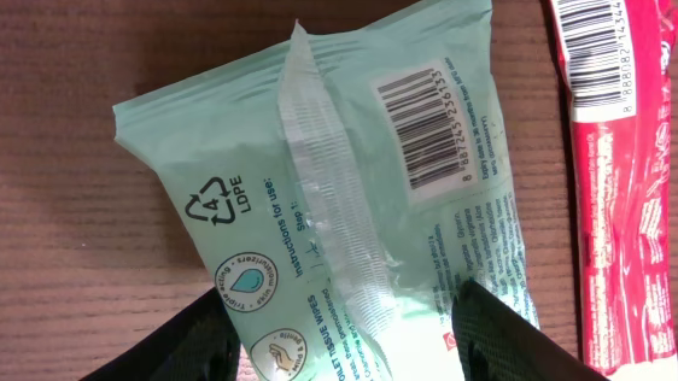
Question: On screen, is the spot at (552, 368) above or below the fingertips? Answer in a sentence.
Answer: In the photo, the spot at (552, 368) is below the fingertips.

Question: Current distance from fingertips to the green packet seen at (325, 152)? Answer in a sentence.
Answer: The gap between the jaw tips and the green packet seen at (325, 152) is about 1.5 in.

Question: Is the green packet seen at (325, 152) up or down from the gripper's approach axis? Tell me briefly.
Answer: Move up.

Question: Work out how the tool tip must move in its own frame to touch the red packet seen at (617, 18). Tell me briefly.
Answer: It's 2.6 in right, 2.5 in up and 1.1 in forward.

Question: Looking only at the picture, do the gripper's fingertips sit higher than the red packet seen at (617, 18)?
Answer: No.

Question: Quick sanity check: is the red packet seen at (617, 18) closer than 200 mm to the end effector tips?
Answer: Yes.

